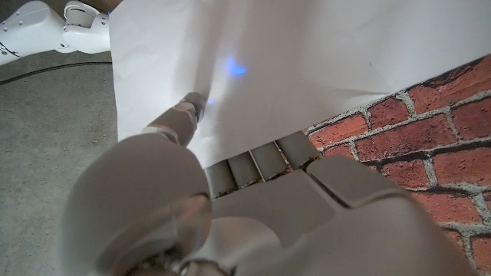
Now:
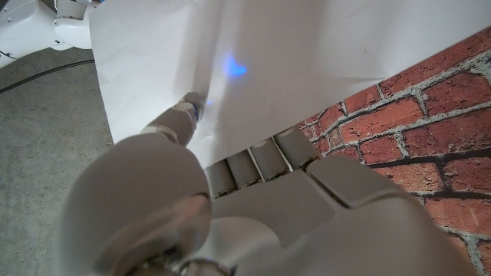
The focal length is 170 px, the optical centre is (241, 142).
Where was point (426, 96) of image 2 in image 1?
[369, 114]
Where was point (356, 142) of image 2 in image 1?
[321, 149]
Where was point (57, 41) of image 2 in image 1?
[62, 45]
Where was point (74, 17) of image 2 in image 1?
[82, 25]
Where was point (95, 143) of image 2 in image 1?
[80, 140]
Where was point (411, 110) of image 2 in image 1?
[360, 124]
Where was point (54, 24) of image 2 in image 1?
[63, 30]
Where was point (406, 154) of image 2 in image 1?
[357, 159]
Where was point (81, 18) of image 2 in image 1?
[89, 27]
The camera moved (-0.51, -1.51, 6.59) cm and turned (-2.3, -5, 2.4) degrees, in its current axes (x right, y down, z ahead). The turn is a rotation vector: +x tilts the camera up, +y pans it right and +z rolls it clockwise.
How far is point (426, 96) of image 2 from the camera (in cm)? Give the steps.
In image 1: (369, 114)
Lens distortion: small
Without the rotation = (369, 114) rotated by (2.3, 5, -2.4) degrees = (394, 98)
Parallax in x = 394 - 426 = -32 px
Pixels from centre = 394 - 241 = 153 px
Depth = (focal length · move right - pixels from centre · move ahead) / parallax = (170 · (-0.51) - 153 · 6.59) / (-32) = (-86.7 - 1008.27) / (-32) = -1094.97 / (-32) = 34.2 cm
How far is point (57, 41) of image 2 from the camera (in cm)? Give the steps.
In image 1: (62, 45)
Lens distortion: small, but non-square pixels can throw off triangulation
Depth by eye ≈ 33.6 cm
